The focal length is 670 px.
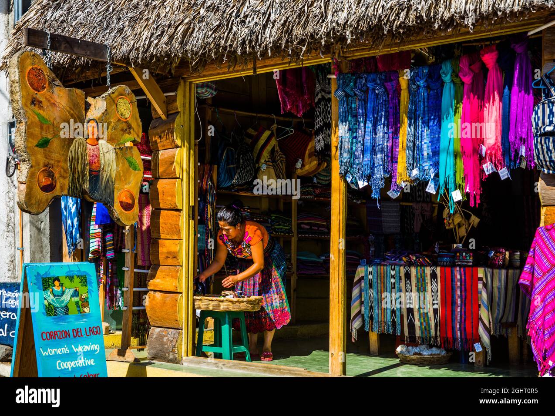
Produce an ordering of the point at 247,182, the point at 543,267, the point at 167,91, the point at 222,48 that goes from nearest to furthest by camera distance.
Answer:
1. the point at 543,267
2. the point at 222,48
3. the point at 167,91
4. the point at 247,182

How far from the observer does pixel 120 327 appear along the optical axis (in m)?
8.97

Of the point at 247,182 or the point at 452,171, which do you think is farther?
the point at 247,182

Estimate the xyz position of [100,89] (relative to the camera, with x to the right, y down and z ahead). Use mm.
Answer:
(-2171, -1452, 8232)

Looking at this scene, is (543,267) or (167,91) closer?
(543,267)

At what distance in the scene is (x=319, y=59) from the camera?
6.27 metres

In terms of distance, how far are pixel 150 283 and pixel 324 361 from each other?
82.1 inches

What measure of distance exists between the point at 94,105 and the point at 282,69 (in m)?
1.93

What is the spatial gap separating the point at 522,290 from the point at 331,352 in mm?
1772

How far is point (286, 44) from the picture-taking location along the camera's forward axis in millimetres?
5809

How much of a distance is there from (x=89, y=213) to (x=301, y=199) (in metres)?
2.99

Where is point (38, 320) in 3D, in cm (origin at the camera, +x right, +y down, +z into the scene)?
(-182, 86, 511)

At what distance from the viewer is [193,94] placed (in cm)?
729

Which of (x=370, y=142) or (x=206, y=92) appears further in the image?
(x=206, y=92)

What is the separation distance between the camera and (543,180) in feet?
16.5

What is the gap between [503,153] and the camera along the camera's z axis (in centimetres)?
555

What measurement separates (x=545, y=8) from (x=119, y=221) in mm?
3982

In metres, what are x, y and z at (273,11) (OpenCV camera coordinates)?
(-0.03, -1.74, 5.93)

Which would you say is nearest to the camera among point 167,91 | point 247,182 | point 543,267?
point 543,267

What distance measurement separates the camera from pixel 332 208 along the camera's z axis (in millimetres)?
6149

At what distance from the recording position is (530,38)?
5.37m

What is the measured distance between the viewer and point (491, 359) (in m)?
7.30

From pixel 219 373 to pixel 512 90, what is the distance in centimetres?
373
